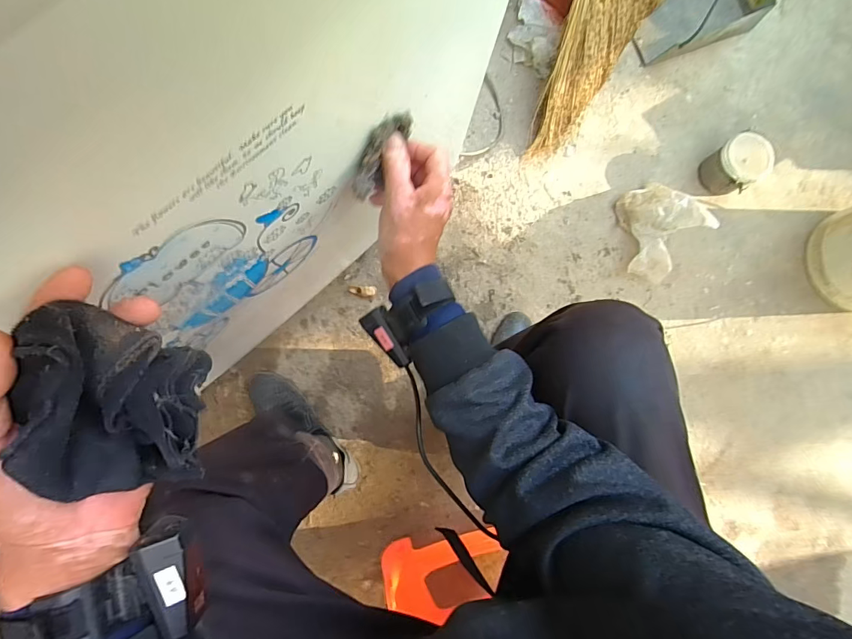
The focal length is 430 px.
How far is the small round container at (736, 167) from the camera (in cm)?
89.8
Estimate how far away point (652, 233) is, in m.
0.793
